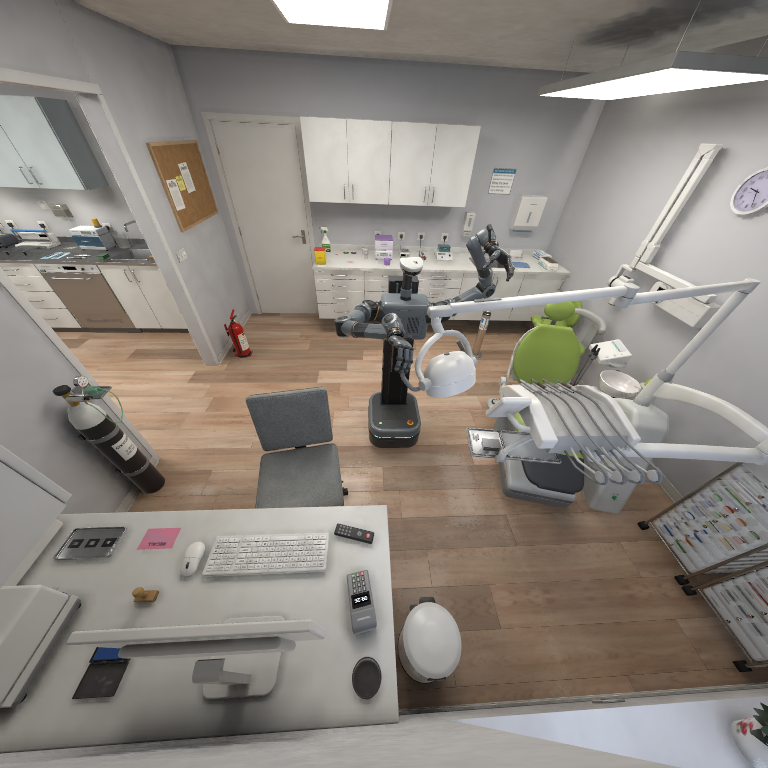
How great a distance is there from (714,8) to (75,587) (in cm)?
353.0

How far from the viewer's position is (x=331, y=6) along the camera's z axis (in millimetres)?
1424

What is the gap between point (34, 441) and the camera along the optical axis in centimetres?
138.7

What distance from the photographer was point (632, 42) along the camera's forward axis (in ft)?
5.779

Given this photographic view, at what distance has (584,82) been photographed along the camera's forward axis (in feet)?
5.240

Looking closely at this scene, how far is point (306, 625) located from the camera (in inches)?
24.34

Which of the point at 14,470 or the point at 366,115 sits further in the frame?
the point at 366,115

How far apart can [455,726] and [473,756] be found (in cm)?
46.7

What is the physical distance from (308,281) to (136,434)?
8.340 ft

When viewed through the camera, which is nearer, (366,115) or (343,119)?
(343,119)

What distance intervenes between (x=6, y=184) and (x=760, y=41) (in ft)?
19.027

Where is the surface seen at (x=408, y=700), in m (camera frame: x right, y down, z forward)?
(0.114, 1.476, 1.323)

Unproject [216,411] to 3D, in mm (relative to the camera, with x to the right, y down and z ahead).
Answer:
(-1538, 252, 2604)

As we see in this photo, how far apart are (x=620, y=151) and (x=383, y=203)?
85.73 inches

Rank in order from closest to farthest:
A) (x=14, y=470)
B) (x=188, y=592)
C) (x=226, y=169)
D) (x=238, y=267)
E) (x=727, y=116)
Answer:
(x=14, y=470)
(x=188, y=592)
(x=727, y=116)
(x=226, y=169)
(x=238, y=267)

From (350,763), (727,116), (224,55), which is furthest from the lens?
(224,55)

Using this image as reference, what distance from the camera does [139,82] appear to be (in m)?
2.035

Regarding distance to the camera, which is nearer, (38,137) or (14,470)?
(14,470)

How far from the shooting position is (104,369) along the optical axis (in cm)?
297.8

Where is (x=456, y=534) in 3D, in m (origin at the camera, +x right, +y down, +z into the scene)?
(0.481, 0.999, 1.882)

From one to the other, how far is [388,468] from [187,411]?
1.910m

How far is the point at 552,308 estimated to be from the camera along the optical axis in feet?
7.090

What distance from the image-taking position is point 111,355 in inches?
124.35
